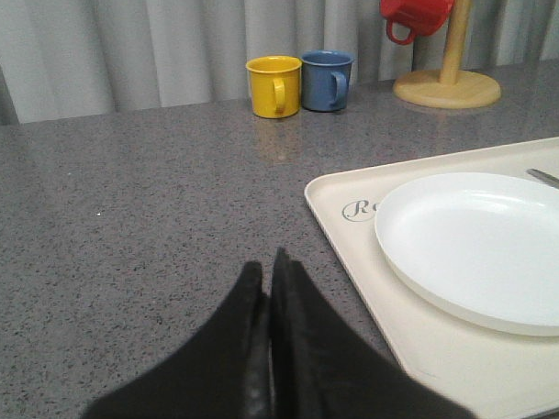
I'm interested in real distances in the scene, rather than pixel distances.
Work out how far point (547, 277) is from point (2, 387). approximately 36.5 centimeters
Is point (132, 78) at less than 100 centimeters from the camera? yes
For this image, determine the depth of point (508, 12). approximately 72.4 centimeters
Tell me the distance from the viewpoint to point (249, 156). approximately 51.9 centimeters
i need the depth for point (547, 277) approximately 32.8 centimeters
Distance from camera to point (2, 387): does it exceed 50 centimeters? no
